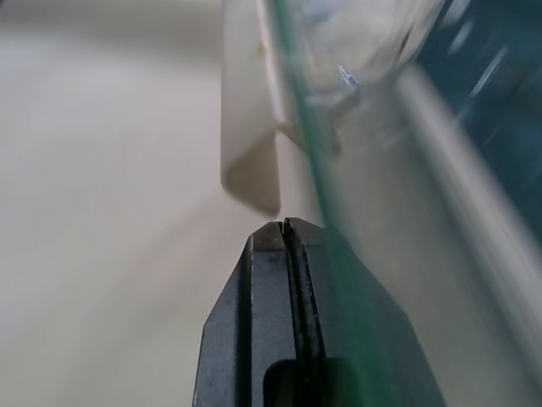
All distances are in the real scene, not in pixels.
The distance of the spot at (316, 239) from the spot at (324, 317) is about 1.8 cm.
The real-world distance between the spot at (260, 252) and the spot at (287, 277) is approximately 0.8 cm.
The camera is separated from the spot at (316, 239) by 7.8 cm.
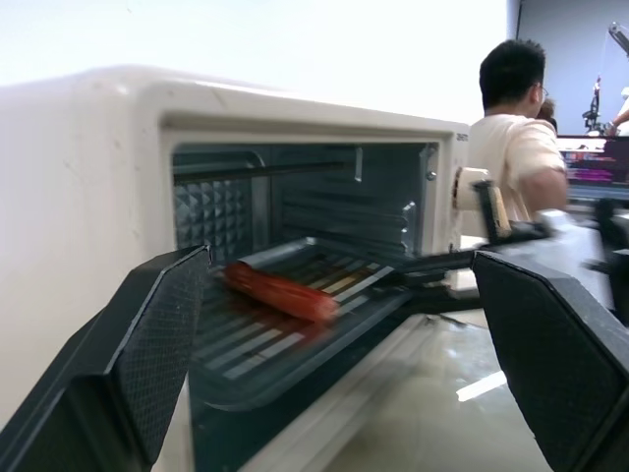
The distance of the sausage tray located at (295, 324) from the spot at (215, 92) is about 18.3 cm.
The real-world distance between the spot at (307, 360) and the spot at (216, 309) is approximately 10.9 cm.
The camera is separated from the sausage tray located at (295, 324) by 27.3 cm.
